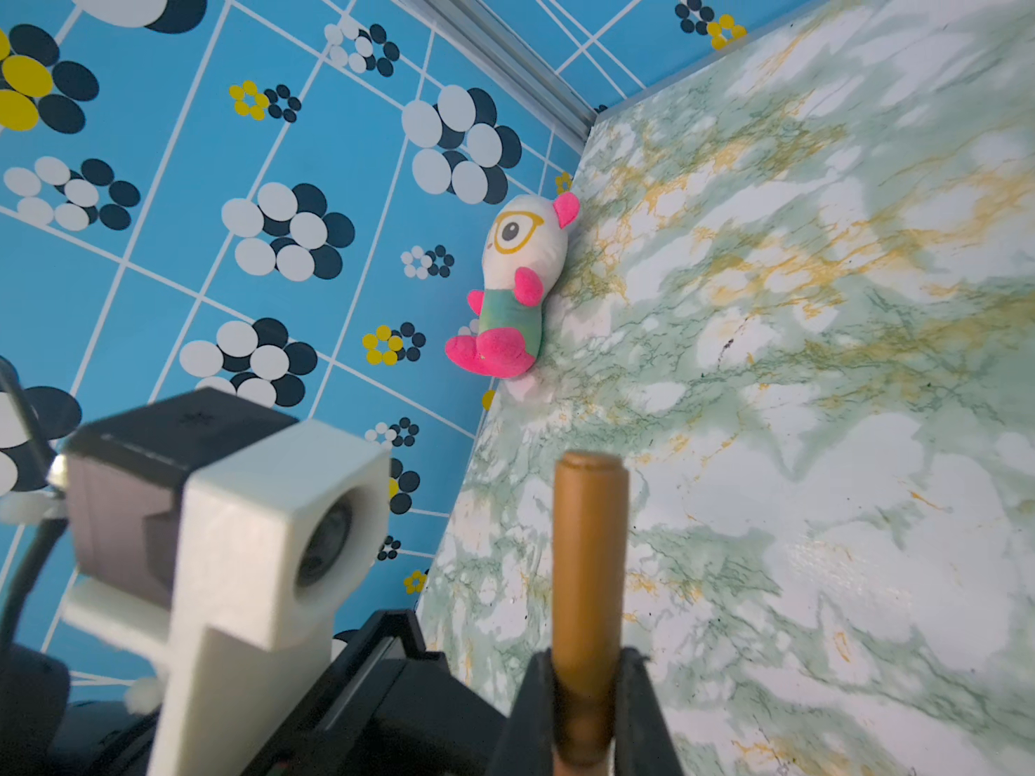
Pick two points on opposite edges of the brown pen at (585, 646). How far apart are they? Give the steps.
Actual span ≈ 1.2 cm
Edge pixels: (552, 646), (620, 647)
Span in pixels = √((620 − 552)² + (647 − 646)²) = 68 px
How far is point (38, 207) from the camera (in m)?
0.401
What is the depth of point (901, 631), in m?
0.200
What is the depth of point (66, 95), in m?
0.398
